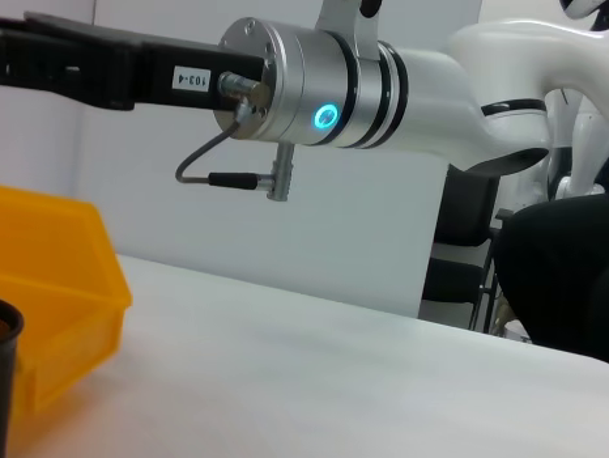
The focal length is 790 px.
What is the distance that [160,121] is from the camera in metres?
0.866

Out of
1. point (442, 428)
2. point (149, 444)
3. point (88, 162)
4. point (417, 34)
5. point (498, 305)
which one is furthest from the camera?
point (498, 305)

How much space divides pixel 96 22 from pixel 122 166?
15.7 centimetres

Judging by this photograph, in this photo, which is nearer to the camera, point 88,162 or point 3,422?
point 3,422

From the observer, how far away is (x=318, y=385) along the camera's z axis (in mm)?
611

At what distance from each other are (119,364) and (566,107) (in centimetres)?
174.4

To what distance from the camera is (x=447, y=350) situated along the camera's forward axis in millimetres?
747

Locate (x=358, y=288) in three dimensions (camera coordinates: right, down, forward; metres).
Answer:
(0.058, 0.064, 0.850)

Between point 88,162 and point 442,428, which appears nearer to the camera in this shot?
point 442,428

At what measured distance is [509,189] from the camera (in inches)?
113.39

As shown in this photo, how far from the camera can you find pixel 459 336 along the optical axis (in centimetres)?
78.8

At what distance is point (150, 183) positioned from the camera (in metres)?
0.879

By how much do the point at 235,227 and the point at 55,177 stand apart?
0.655ft

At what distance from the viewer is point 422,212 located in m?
0.825

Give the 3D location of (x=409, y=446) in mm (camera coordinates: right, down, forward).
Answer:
(70, 145, 534)

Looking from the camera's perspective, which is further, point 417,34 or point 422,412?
point 417,34

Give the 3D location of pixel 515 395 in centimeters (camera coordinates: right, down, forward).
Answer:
(17.3, 13.7, 66.0)

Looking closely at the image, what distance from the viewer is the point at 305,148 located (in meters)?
0.838

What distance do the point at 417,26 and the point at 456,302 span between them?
6.577ft

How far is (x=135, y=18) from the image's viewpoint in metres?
0.854

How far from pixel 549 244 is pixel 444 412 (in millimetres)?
706

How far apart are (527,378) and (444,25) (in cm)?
34.7

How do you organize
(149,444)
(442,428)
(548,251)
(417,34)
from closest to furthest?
(149,444) → (442,428) → (417,34) → (548,251)
